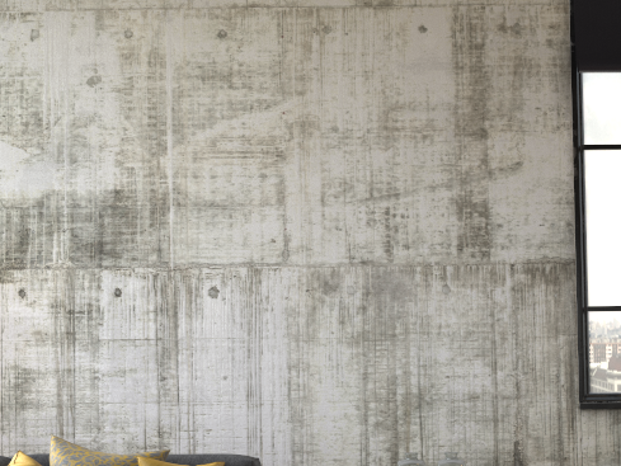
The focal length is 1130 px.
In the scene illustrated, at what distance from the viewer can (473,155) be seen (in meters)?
7.11

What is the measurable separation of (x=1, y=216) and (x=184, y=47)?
61.9 inches

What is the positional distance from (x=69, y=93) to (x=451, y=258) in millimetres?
2639

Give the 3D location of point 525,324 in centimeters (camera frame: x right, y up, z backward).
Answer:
(134, -57, -696)

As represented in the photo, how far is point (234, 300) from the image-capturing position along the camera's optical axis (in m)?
7.07

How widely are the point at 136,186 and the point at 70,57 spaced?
930mm

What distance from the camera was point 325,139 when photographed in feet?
23.5

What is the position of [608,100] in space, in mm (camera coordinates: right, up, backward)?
(1919, 848, -7221)

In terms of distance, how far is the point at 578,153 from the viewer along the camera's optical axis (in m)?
7.15

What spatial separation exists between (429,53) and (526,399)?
7.43 feet

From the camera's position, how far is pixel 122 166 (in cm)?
721

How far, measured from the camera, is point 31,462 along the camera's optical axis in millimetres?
4389

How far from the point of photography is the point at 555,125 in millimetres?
7113

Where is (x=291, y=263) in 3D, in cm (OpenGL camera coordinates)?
(-12, -19, -708)

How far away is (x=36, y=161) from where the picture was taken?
724 centimetres

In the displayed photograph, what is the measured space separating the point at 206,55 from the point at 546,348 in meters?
2.84

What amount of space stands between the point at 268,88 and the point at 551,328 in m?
2.34

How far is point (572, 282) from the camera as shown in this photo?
698 centimetres
